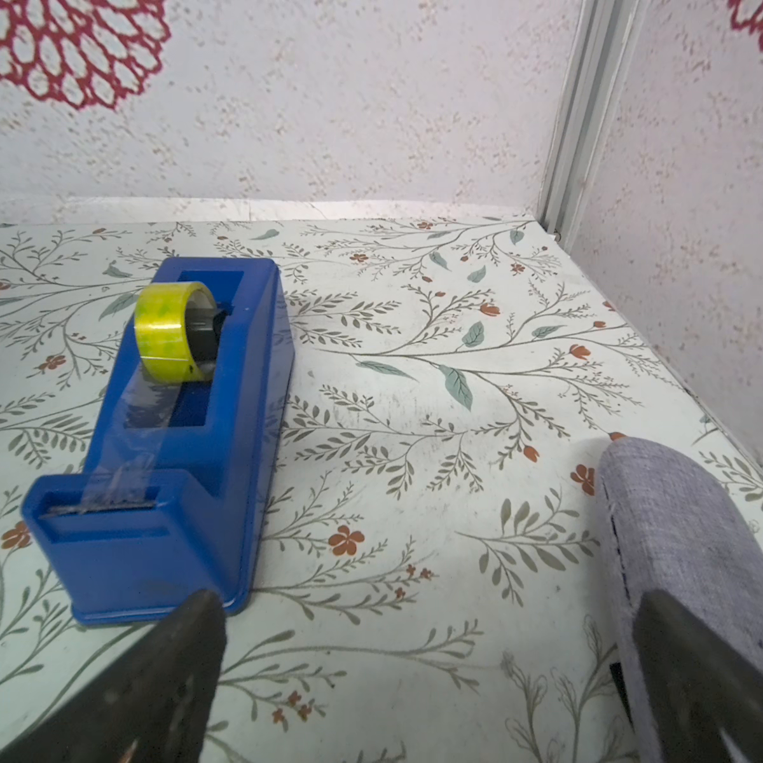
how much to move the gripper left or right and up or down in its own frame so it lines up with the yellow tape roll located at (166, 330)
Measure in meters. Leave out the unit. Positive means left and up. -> +0.108, +0.026
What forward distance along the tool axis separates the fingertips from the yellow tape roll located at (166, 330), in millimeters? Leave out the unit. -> 97
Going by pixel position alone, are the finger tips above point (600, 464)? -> no
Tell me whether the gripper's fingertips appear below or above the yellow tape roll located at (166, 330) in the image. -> below
